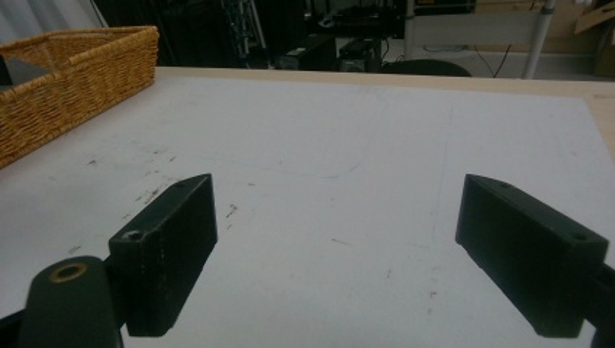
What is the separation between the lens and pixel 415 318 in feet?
0.579

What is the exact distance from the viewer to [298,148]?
1.073 ft

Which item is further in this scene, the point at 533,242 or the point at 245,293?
the point at 245,293

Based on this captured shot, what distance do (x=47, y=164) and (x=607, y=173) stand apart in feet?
1.834

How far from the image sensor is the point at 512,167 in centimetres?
26.2

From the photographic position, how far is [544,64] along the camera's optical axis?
183.1 cm

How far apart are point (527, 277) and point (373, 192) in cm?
18.8

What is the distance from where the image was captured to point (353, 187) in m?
0.268

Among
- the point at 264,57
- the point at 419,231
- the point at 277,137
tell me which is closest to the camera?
the point at 419,231

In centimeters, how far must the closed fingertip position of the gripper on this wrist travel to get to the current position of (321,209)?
14.3

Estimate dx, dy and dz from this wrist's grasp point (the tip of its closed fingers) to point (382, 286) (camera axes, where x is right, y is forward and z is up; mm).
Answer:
(38, 82, -63)

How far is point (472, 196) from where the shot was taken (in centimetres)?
9.3

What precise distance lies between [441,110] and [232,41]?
2100mm

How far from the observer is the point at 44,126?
1.327ft

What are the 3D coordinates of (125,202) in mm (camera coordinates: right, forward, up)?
(-170, 294, -27)

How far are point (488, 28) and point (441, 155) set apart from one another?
5.086ft

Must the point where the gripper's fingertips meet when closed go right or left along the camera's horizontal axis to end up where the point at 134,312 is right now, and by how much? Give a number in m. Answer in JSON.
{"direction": "left", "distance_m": 0.046}

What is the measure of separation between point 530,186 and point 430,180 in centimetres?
7.3

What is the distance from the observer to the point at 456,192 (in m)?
0.248

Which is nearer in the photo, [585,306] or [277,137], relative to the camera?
[585,306]

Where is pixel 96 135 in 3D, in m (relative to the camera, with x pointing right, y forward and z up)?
(-0.280, 0.417, 0.050)

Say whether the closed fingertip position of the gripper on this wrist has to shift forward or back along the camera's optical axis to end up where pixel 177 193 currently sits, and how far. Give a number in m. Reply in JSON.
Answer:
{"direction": "back", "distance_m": 0.029}

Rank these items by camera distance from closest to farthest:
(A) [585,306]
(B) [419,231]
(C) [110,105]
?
(A) [585,306]
(B) [419,231]
(C) [110,105]

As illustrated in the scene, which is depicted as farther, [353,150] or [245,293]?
[353,150]

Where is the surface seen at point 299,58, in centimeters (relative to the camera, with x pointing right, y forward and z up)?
(-3.8, 157.2, 57.3)

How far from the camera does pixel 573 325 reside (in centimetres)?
6.8

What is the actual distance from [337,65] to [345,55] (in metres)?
0.072
